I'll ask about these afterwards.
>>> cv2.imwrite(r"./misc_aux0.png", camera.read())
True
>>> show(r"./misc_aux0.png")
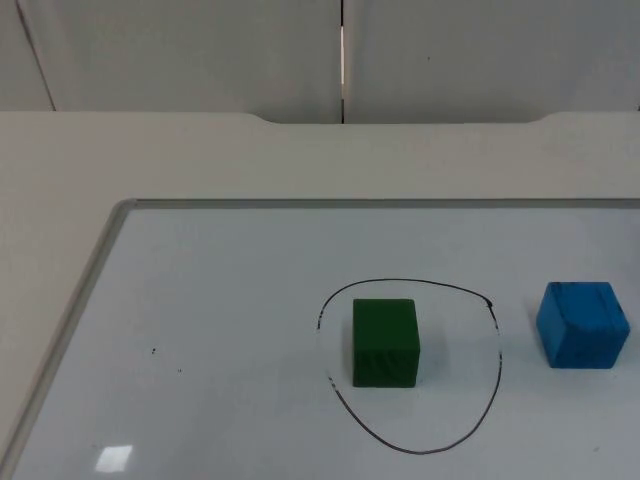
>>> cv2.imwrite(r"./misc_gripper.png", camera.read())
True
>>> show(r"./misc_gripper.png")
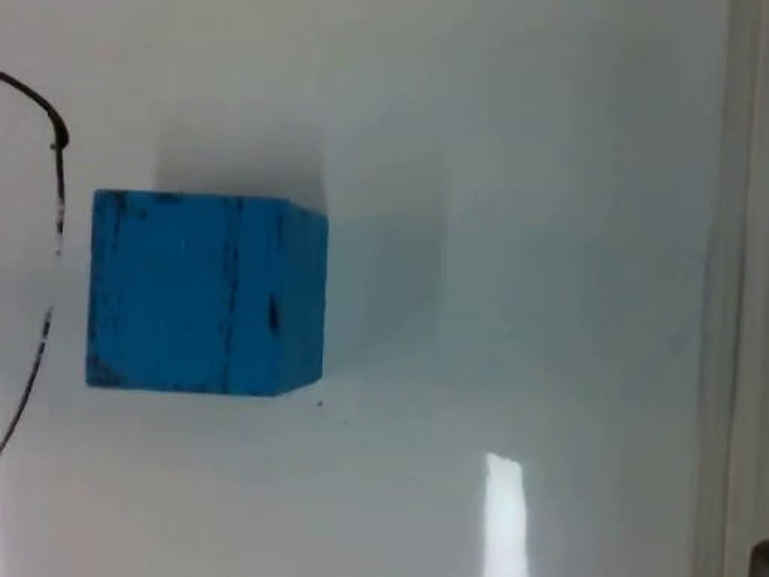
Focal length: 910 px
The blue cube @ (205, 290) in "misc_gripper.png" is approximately 6.5 cm in width.
